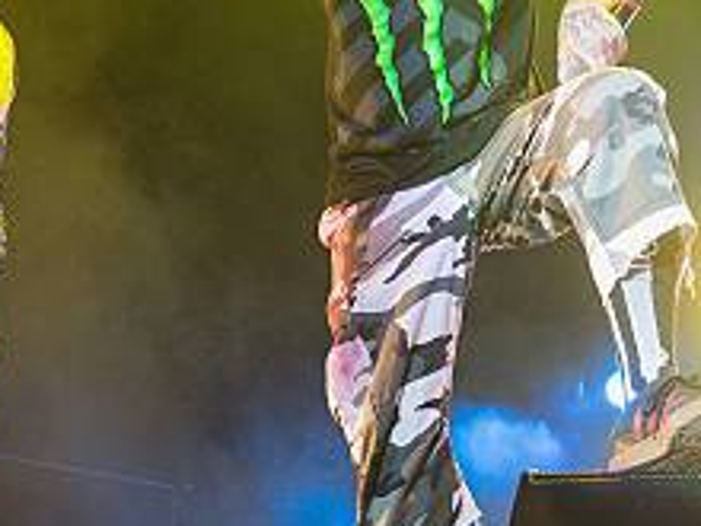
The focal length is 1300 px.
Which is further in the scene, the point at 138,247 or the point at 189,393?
the point at 189,393

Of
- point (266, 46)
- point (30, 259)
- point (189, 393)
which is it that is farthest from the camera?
point (189, 393)

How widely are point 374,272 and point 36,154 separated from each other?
312cm

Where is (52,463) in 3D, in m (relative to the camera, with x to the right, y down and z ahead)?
(-1.77, 1.19, 8.34)

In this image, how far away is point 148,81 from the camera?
5565 mm

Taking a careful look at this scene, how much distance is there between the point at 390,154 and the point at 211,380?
507 centimetres

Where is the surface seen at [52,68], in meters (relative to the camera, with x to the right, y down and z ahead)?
(-1.20, -0.80, 5.47)

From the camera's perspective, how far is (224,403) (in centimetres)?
842

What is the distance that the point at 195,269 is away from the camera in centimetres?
697

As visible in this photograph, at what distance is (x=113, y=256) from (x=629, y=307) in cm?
423

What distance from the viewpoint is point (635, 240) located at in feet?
9.71

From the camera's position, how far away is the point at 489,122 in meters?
3.14

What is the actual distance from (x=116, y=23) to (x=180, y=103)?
1.58 feet

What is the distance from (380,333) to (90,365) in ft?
15.7

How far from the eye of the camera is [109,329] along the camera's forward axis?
736 centimetres

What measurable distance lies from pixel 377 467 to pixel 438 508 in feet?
0.54

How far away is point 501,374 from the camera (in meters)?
9.46

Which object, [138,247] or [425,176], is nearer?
[425,176]

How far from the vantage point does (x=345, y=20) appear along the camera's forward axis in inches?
131

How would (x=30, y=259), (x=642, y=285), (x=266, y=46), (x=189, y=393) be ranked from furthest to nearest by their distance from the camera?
(x=189, y=393) → (x=30, y=259) → (x=266, y=46) → (x=642, y=285)

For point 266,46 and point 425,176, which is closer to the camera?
point 425,176

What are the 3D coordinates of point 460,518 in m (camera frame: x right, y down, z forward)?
(0.25, 0.57, 2.97)

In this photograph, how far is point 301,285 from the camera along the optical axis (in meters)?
7.27
